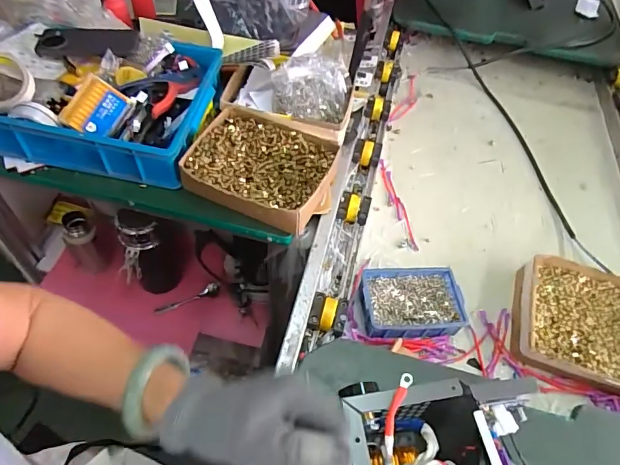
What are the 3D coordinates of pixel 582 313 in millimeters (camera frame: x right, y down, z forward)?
(420, 124, 682)

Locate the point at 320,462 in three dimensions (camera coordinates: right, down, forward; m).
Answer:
(0.007, 0.148, 0.279)

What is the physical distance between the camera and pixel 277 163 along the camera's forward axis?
0.708 m

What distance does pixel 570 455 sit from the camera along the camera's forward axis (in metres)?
0.495

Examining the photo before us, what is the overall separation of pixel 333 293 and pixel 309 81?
0.377 metres

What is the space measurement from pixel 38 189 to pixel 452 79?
1.059 m

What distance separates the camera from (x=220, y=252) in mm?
982

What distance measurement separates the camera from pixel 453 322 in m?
0.627

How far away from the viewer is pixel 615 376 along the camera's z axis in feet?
2.009

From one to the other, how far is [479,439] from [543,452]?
190 millimetres

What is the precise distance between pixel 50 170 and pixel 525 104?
3.325 feet

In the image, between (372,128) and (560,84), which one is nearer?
(372,128)

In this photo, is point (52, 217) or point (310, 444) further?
point (52, 217)

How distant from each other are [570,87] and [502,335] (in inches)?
29.70

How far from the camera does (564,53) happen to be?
105.4 centimetres

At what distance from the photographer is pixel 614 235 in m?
0.818

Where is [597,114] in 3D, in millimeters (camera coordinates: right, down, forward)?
(666, -273, 1024)

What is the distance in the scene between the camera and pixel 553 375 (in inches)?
25.18

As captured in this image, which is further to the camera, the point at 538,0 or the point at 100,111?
the point at 538,0

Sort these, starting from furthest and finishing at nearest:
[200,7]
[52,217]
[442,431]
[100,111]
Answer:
[52,217] → [200,7] → [100,111] → [442,431]

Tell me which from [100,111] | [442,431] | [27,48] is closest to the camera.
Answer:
[442,431]

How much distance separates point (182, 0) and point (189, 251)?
0.609m

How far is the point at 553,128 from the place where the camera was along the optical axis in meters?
0.994
